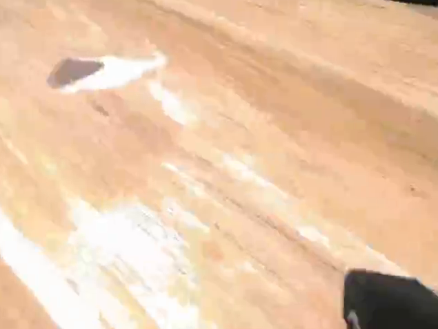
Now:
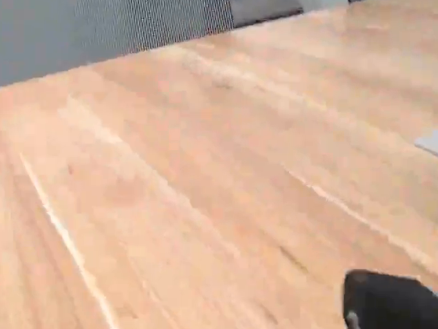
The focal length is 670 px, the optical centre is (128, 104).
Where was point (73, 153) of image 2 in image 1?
out of view
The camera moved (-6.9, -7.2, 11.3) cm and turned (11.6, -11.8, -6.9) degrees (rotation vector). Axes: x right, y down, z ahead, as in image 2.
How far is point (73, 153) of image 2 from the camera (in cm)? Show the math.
Same point in image 1: out of view, so can't triangulate
Estimated depth ≈ 58.6 cm
